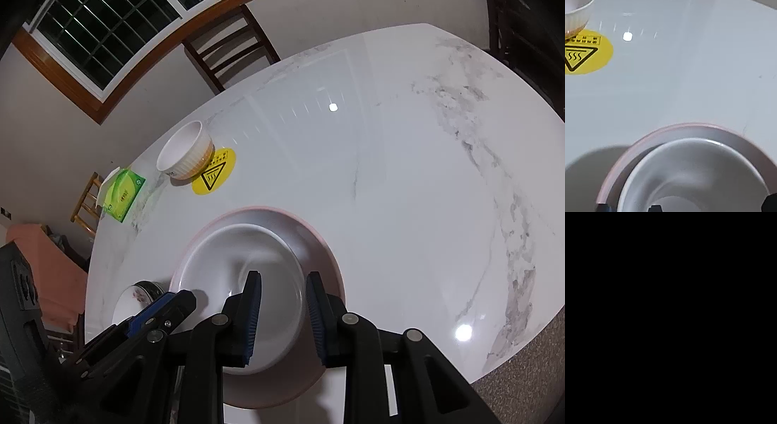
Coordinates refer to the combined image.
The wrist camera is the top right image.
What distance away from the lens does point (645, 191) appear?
0.492 ft

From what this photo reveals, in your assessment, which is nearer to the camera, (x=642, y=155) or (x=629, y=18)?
(x=642, y=155)

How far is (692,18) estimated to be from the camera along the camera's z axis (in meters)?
0.45

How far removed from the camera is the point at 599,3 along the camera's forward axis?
0.39 m

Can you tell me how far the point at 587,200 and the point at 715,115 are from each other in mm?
185

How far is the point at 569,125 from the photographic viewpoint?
229 mm

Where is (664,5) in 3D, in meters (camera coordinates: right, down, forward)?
(-0.006, -0.200, 0.450)

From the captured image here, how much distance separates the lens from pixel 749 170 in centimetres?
16.7

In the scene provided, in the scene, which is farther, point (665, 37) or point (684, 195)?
point (665, 37)

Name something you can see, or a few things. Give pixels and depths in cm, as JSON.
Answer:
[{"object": "desk", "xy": [672, 95], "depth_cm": 29.8}, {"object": "white bowl", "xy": [696, 189], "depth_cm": 17.3}]

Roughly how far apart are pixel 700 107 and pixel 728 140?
131mm

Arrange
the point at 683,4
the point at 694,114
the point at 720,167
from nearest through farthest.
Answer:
the point at 720,167 → the point at 694,114 → the point at 683,4

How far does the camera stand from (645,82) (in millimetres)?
297

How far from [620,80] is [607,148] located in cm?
9.5

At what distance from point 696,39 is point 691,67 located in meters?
0.08

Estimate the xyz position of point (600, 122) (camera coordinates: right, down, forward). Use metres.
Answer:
(-0.073, 0.016, 0.242)

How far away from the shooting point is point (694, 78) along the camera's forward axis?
33.1 centimetres

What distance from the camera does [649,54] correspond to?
0.34 metres
